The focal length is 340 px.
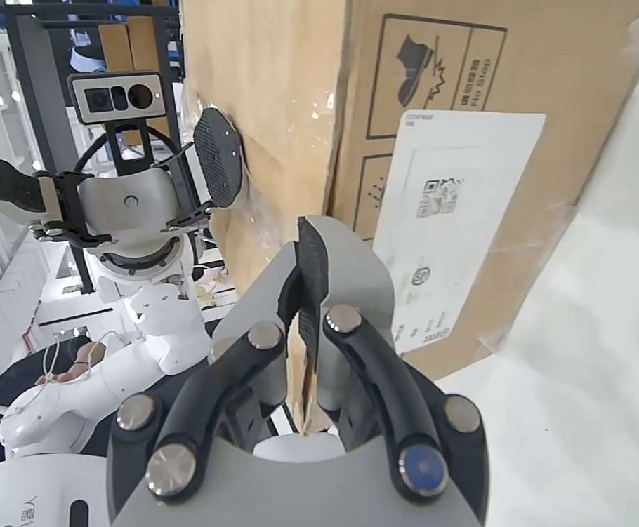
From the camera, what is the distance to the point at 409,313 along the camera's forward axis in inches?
6.82

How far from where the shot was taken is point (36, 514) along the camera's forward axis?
410 millimetres

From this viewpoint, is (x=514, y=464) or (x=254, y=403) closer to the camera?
(x=254, y=403)

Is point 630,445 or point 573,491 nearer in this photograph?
point 630,445

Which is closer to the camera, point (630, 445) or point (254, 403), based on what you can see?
point (254, 403)

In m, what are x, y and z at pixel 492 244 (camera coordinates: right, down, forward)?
(0.085, -0.008, 0.168)

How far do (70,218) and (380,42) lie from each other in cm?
20.2

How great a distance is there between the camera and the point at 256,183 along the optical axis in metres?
0.180

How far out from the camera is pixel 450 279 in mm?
170

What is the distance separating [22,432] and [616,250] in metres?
0.764

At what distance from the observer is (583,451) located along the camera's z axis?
0.747 feet

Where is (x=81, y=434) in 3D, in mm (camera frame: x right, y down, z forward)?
(-397, 286, 586)

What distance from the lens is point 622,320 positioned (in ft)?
0.602

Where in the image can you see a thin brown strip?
(297, 363)

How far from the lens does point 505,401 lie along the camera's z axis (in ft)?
0.919

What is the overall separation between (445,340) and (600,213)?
11.0 cm

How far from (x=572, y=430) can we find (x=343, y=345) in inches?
9.42

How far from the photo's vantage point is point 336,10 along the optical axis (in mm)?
81
